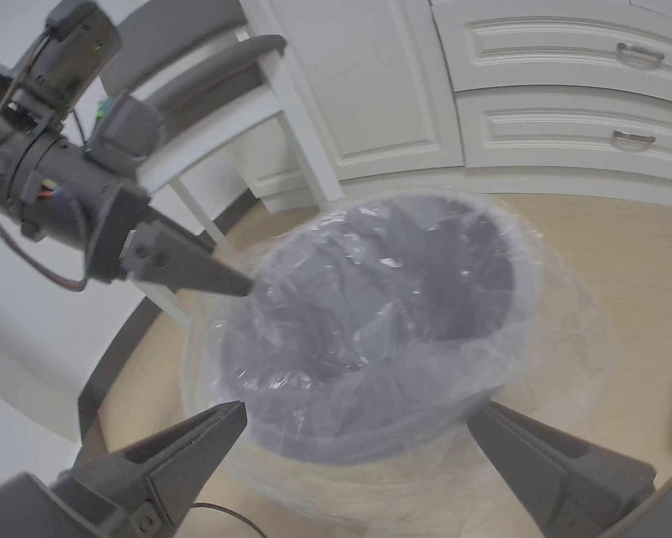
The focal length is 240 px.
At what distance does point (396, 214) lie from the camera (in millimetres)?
210

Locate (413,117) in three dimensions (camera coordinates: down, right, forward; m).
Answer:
(-0.354, 0.176, 0.494)

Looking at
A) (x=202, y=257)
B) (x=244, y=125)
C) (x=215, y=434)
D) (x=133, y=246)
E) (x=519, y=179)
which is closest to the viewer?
(x=215, y=434)

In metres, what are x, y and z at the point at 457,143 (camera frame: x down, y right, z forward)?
(-0.297, 0.280, 0.489)

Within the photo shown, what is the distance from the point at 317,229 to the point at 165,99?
0.23 metres

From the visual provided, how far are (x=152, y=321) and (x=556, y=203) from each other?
135.4cm

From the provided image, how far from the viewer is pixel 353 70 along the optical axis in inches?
18.41

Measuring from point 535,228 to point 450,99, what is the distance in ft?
1.08

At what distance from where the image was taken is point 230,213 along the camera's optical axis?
3.591 feet

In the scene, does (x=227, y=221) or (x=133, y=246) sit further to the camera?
(x=227, y=221)

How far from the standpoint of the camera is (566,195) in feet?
1.40

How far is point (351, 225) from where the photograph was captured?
0.773ft

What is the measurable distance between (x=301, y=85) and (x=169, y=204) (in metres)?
0.70

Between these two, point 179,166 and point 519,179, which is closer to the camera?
point 179,166

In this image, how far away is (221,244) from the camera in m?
0.72

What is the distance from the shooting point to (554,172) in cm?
41.0

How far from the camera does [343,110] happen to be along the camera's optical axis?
0.56m

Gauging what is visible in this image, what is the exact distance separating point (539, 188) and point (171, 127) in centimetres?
72.6

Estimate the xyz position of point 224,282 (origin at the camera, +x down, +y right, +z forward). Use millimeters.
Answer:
(7, -64, 131)

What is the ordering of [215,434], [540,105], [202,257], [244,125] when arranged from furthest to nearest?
[540,105], [244,125], [202,257], [215,434]

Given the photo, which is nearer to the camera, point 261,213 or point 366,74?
point 366,74

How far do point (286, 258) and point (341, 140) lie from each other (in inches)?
20.55

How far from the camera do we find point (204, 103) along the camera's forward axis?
0.23 meters
